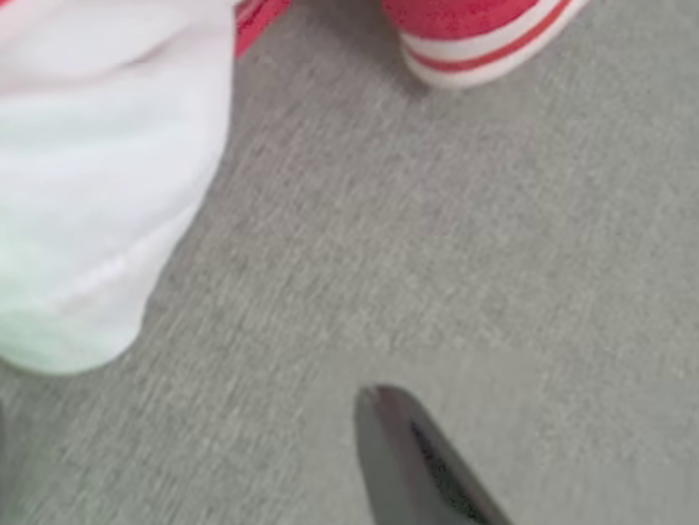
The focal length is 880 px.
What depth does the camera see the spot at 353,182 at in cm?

Roughly 22 centimetres

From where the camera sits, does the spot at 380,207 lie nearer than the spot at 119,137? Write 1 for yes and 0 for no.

0

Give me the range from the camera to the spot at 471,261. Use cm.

Roughly 24 centimetres

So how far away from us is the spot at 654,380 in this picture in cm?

Roughly 28 centimetres

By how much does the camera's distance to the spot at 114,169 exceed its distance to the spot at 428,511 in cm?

Roughly 4 centimetres

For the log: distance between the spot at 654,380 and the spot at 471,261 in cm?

Roughly 8 centimetres

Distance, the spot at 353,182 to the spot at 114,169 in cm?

Roughly 9 centimetres

